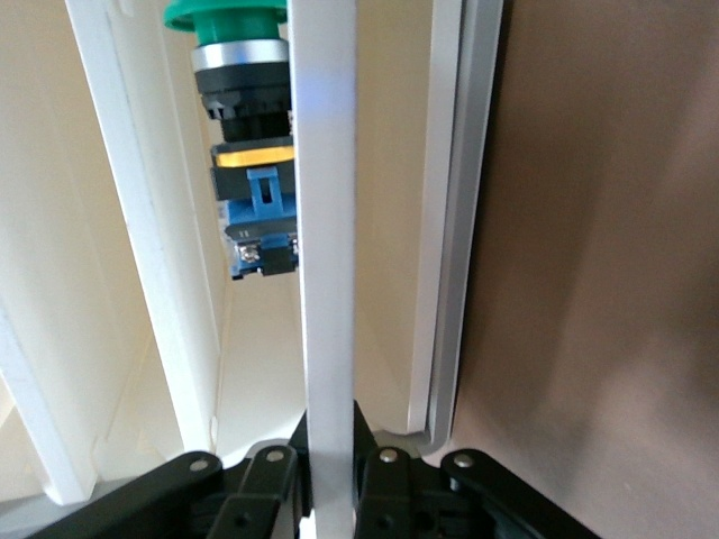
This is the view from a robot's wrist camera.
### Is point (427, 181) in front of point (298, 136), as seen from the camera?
no

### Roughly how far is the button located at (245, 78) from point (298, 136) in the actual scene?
5 centimetres

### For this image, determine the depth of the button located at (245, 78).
13 centimetres

